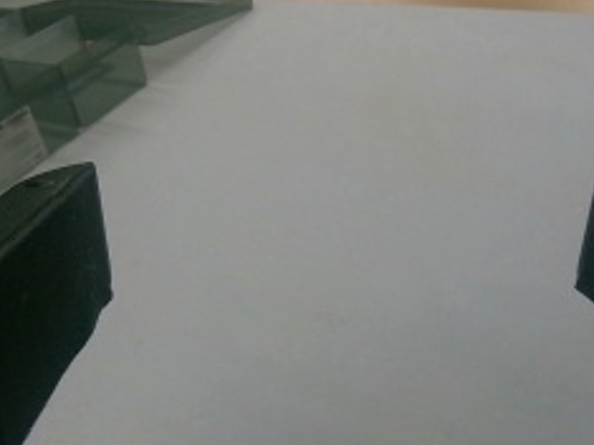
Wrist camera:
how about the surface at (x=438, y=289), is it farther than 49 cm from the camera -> No
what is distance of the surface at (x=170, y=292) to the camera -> That's 21.0 cm.
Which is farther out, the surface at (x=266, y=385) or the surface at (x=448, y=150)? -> The surface at (x=448, y=150) lies farther out.
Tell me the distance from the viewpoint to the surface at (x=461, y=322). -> Around 18.5 cm.
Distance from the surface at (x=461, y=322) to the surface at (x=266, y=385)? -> I get 6.8 cm.
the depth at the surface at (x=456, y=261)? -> It's about 20.6 cm away.
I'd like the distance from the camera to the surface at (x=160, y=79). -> About 35.8 cm from the camera.
